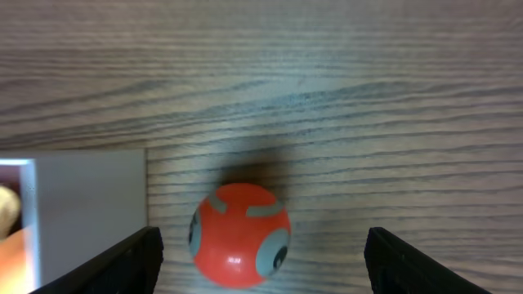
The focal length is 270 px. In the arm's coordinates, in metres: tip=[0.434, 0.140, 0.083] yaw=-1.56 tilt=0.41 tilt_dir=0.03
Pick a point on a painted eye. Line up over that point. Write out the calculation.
Painted eye: pixel (271, 254)
Where the gripper would land: (260, 212)
Error right in the picture ≈ 0.006 m
Error up in the picture ≈ -0.021 m
Picture right, in the arm's axes = (cos(yaw), sin(yaw)) = (cos(-1.56), sin(-1.56)) = (0.011, -1.000)
Picture up, in the arm's axes = (-sin(yaw), cos(yaw)) = (1.000, 0.011)
Move = error right * picture right + error up * picture up = 0.006 * (0.011, -1.000) + (-0.021) * (1.000, 0.011) = (-0.021, -0.006) m
Target = tip + move = (0.434, 0.140) + (-0.021, -0.006) = (0.413, 0.134) m
Length of the move = sqrt((-0.021)^2 + (-0.006)^2) = 0.022 m
Lined up already (within 0.02 m)? 0.022 >= 0.02, so no
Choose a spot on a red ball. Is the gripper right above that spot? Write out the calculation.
Red ball: pixel (240, 224)
Where the gripper would land: (260, 212)
Error right in the picture ≈ -0.010 m
Error up in the picture ≈ -0.005 m
Picture right, in the arm's axes = (cos(yaw), sin(yaw)) = (cos(-1.56), sin(-1.56)) = (0.011, -1.000)
Picture up, in the arm's axes = (-sin(yaw), cos(yaw)) = (1.000, 0.011)
Move = error right * picture right + error up * picture up = -0.010 * (0.011, -1.000) + (-0.005) * (1.000, 0.011) = (-0.005, 0.010) m
Target = tip + move = (0.434, 0.140) + (-0.005, 0.010) = (0.429, 0.150) m
Length of the move = sqrt((-0.005)^2 + 0.010^2) = 0.011 m
Lined up (within 0.02 m)? 0.011 < 0.02, so yes
